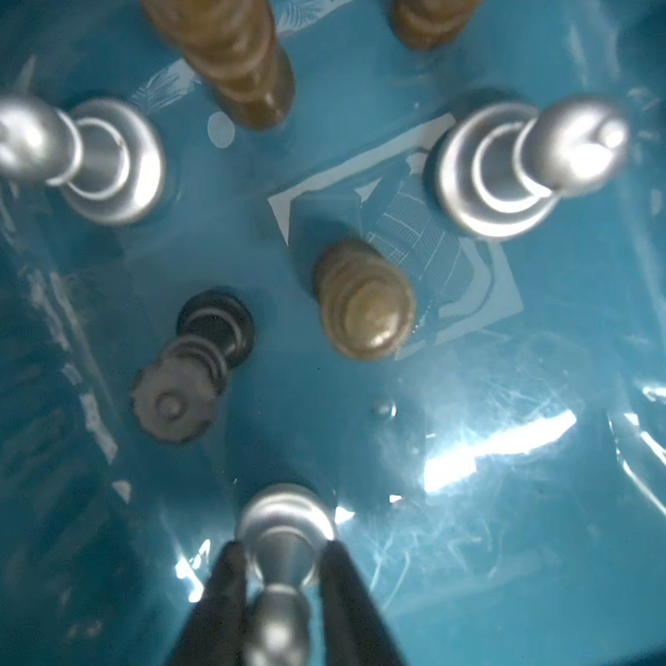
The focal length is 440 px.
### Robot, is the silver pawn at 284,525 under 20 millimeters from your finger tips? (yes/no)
Yes

